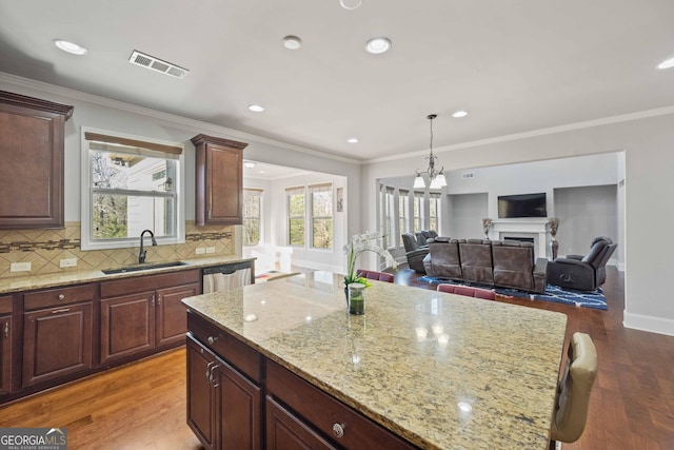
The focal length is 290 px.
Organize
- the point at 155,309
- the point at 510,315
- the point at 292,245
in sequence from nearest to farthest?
the point at 510,315 < the point at 155,309 < the point at 292,245

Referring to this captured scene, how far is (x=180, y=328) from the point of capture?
3074 millimetres

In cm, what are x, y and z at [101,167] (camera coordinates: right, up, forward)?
(-255, 63, 314)

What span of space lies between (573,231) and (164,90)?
10330mm

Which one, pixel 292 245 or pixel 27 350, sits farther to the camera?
pixel 292 245

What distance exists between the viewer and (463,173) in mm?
10227

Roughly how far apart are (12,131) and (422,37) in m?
3.30

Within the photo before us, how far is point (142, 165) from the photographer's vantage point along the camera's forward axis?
343 cm

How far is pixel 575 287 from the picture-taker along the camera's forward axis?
5.26 metres

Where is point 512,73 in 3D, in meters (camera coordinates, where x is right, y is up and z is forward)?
(1.55, 1.34, 2.57)

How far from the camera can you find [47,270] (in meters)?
2.73

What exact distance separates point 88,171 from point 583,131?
19.7 feet

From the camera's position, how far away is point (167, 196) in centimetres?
361

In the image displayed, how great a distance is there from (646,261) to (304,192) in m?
6.61

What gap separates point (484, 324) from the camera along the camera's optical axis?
1.45 m

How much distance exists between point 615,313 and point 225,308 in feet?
17.3

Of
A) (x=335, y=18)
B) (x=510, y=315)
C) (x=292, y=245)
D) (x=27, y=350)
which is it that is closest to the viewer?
(x=510, y=315)

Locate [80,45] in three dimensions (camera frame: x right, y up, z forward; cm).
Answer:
(-190, 132, 214)

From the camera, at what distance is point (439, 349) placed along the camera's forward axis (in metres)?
1.16

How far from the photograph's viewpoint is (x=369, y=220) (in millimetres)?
6477

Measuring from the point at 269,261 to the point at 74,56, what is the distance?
20.6 feet

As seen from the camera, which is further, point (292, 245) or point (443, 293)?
point (292, 245)

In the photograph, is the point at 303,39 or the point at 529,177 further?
the point at 529,177
